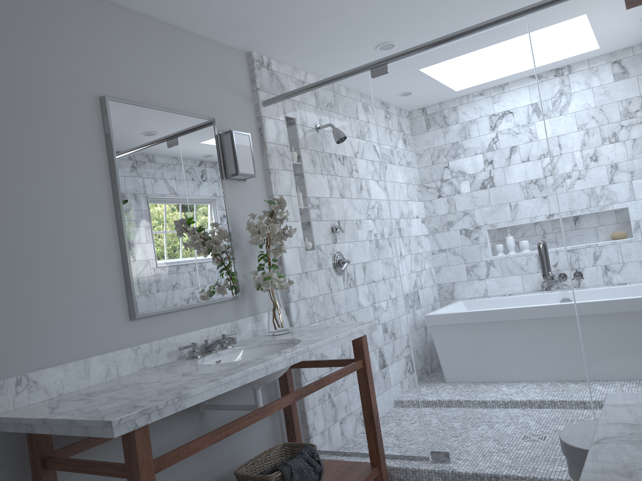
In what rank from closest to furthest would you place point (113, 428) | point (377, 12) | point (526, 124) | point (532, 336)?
point (113, 428) < point (377, 12) < point (532, 336) < point (526, 124)

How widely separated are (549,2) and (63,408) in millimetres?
2560

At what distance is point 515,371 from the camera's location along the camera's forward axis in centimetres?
544

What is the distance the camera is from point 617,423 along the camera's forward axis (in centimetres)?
123

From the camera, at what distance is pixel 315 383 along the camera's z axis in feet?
7.97

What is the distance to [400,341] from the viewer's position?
614cm

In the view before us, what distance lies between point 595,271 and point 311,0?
4637 millimetres

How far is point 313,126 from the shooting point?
7.20 metres

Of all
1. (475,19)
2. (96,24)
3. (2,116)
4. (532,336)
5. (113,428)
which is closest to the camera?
(113,428)

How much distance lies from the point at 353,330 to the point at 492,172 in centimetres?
489

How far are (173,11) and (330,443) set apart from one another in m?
4.39

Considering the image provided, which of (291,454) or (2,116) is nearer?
(2,116)

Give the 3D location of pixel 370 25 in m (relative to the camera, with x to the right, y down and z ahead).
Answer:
(0.29, -1.26, 3.25)

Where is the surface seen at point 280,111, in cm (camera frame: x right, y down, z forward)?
(-53, -169, 731)

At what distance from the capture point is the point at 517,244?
6.56 meters

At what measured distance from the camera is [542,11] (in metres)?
6.37

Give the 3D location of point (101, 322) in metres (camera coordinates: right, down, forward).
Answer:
(-0.89, 0.33, 2.26)

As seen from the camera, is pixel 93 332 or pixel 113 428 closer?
pixel 113 428

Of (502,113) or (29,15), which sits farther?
(502,113)

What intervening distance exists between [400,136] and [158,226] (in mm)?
5616

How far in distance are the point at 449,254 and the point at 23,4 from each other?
220 inches

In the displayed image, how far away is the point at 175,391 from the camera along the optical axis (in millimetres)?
1791

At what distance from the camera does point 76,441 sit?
2.09 m
